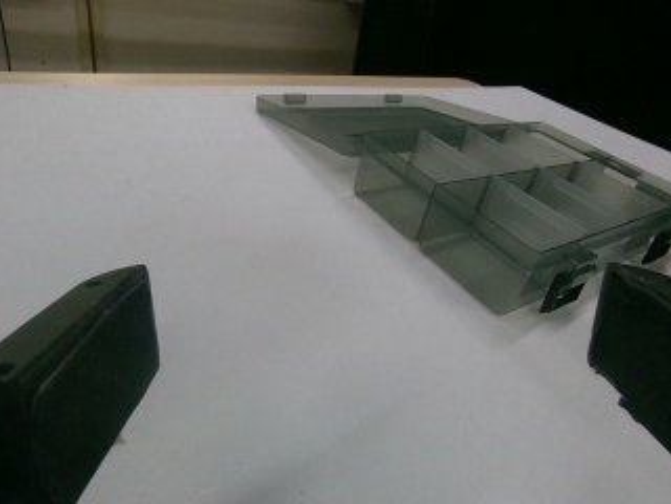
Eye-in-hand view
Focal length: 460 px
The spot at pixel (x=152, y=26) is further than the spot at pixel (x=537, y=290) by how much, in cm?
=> 114.3 cm.
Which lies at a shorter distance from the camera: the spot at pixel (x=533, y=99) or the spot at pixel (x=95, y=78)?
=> The spot at pixel (x=95, y=78).
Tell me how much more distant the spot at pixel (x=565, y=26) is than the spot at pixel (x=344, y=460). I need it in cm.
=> 94.5 cm.
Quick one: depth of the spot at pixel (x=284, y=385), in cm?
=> 16.7 cm.
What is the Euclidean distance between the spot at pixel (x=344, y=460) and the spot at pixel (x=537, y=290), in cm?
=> 13.3 cm.
